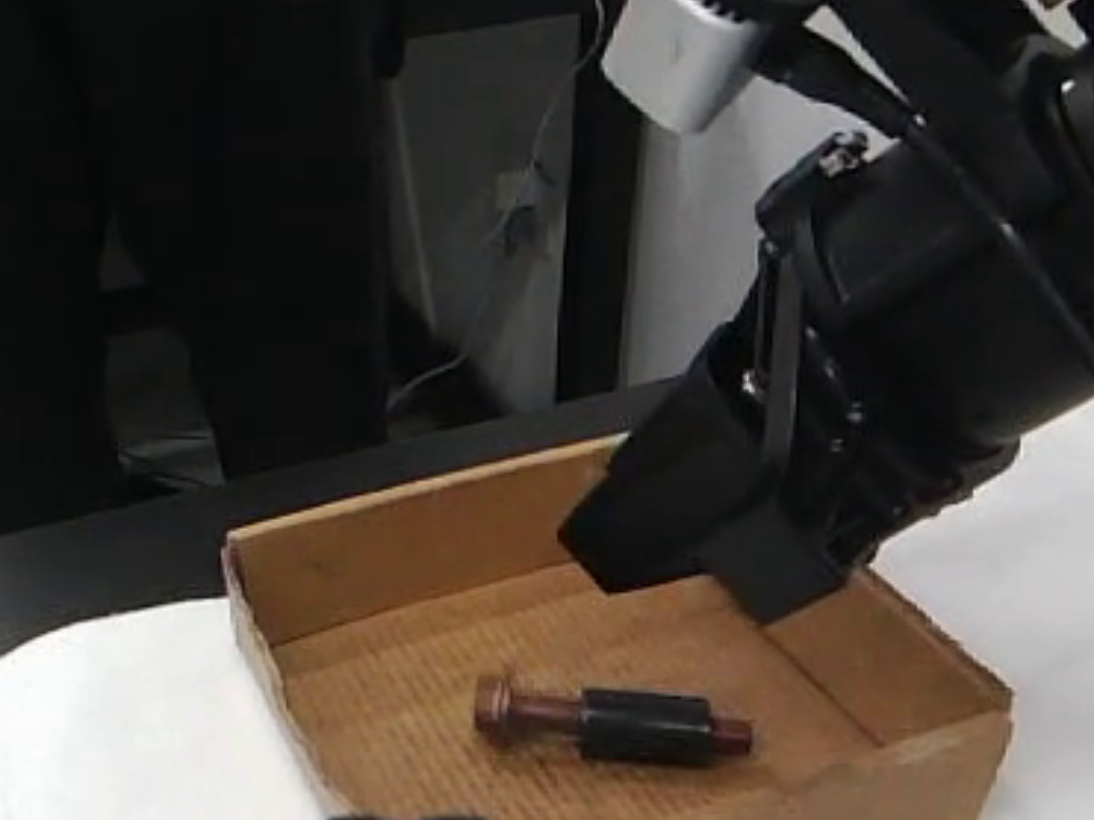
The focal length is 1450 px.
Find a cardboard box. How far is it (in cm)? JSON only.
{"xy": [390, 597], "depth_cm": 45.5}
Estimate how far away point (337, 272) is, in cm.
87.0
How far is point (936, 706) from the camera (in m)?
0.379
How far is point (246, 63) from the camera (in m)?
0.766
